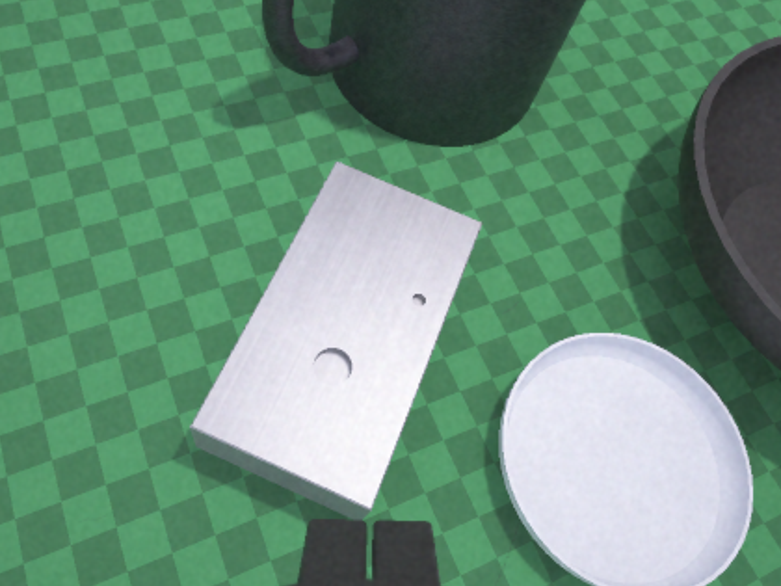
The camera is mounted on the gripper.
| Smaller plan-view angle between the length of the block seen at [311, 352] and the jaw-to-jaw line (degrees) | 69 degrees |
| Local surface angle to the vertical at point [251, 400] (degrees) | 90 degrees |
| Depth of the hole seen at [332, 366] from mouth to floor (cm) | 0.4 cm |
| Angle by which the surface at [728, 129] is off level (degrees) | 49 degrees |
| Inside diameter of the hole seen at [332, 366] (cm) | 1.1 cm |
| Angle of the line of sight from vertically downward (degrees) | 27 degrees |
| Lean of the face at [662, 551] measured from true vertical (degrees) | 90 degrees |
